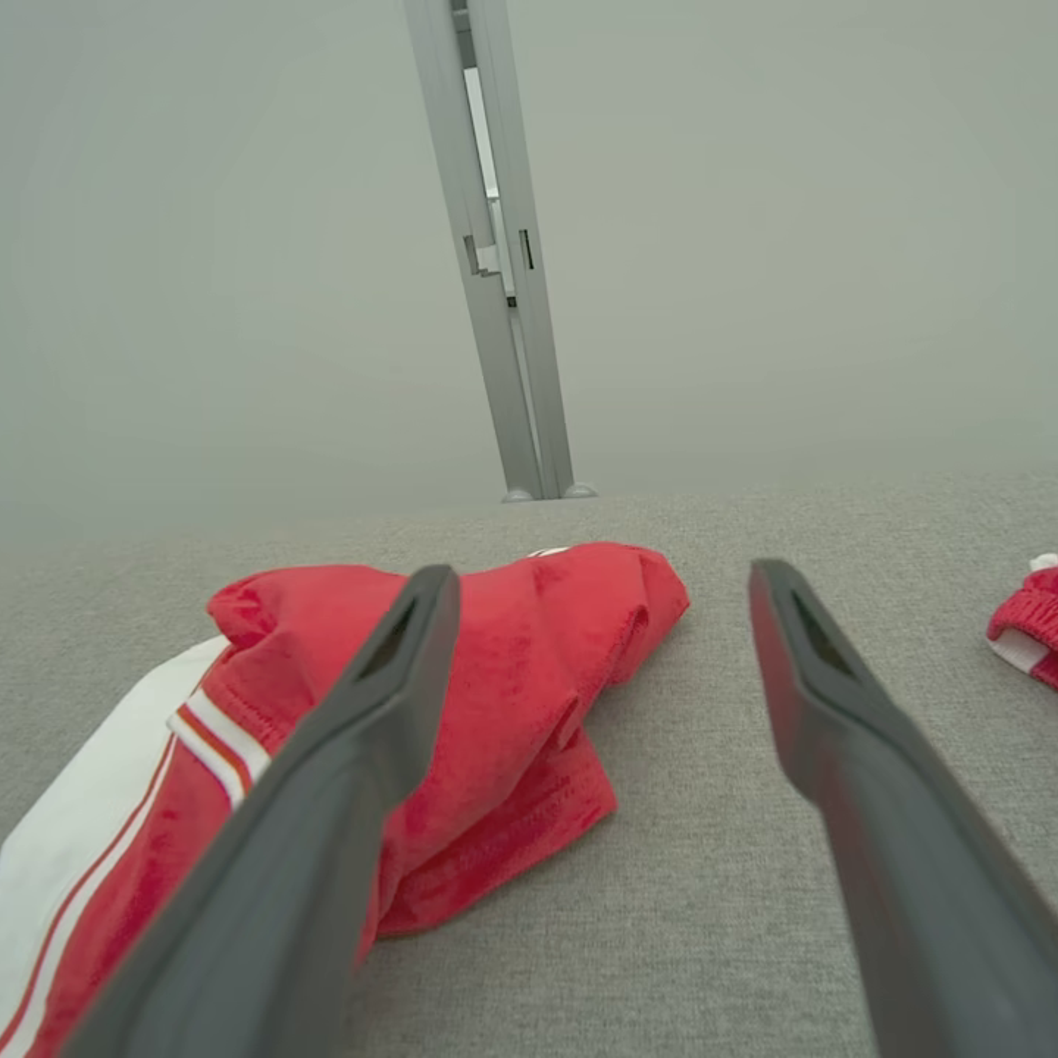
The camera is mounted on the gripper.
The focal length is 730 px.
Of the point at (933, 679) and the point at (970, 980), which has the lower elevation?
the point at (933, 679)
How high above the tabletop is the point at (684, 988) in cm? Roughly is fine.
0 cm
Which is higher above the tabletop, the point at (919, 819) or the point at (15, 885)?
the point at (919, 819)
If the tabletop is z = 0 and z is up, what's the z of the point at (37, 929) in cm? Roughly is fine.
2 cm
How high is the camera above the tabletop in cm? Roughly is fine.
20 cm
